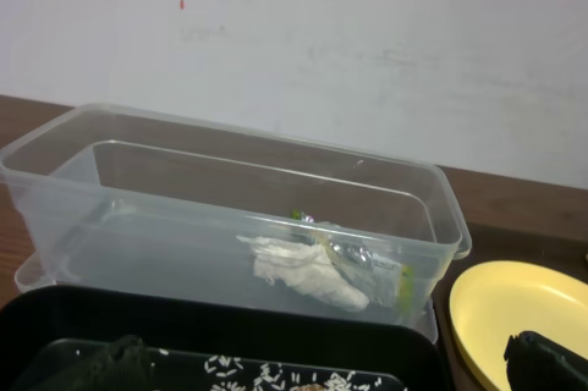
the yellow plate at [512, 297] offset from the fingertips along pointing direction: 23 cm
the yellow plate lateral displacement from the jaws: Right 17 cm
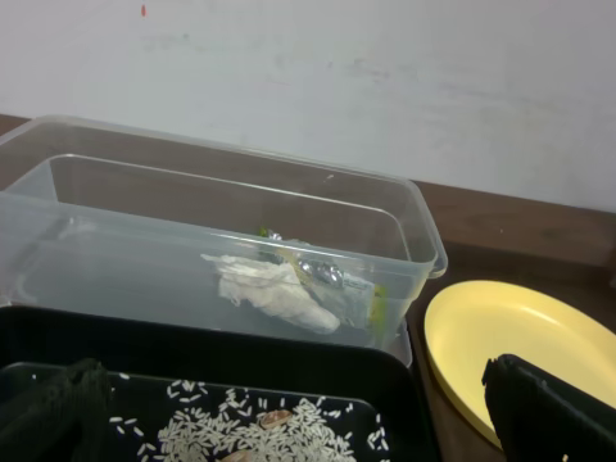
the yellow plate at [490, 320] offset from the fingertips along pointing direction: 22 cm
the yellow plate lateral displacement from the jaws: Right 17 cm
